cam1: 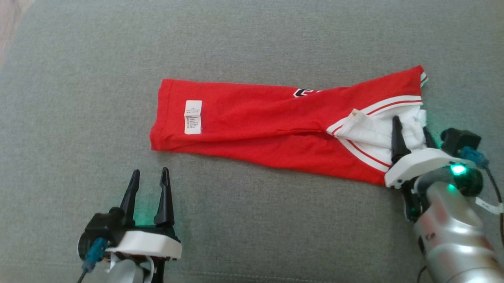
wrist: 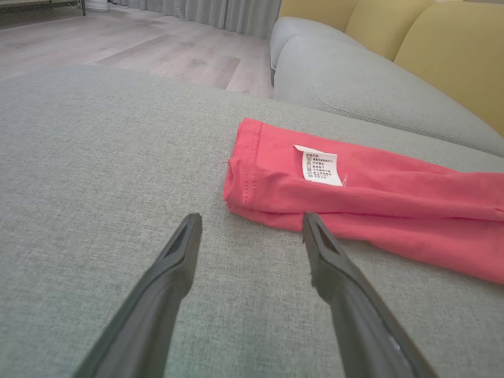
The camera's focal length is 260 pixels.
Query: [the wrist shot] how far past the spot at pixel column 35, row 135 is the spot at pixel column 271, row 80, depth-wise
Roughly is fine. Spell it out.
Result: one hundred sixty-two centimetres
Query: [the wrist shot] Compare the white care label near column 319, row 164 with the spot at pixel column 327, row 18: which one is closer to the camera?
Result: the white care label near column 319, row 164
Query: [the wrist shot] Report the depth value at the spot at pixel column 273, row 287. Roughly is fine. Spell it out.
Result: thirteen centimetres
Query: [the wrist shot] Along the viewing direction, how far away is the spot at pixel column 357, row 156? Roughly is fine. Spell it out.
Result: twenty-two centimetres
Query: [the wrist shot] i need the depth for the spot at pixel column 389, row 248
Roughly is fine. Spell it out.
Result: sixteen centimetres
